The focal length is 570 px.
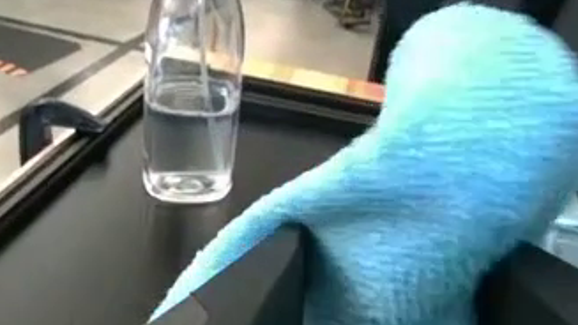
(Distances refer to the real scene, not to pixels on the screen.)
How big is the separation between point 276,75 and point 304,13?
10.961 ft

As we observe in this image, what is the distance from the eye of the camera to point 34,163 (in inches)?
19.38

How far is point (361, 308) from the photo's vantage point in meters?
0.095

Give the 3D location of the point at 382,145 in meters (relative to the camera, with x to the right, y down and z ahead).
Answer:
(0.015, -0.003, 0.089)

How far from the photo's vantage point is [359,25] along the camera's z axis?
383.5cm

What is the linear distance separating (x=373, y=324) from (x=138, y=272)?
341 mm

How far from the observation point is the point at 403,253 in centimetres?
9.0

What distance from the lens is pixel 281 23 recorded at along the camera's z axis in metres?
3.655

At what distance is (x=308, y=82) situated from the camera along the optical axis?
70.5cm

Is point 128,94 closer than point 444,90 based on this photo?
No

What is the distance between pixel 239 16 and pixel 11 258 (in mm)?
242

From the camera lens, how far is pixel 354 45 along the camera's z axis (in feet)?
11.352

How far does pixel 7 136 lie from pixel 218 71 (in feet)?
6.440

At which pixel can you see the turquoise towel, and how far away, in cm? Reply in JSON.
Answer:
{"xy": [375, 267], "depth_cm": 9.3}

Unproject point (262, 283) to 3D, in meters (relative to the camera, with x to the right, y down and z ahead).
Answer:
(-0.003, 0.016, 0.079)

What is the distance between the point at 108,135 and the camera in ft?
1.872

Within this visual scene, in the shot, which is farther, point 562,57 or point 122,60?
point 122,60

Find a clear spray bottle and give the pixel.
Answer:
[193, 73]

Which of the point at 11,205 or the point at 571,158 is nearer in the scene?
the point at 571,158
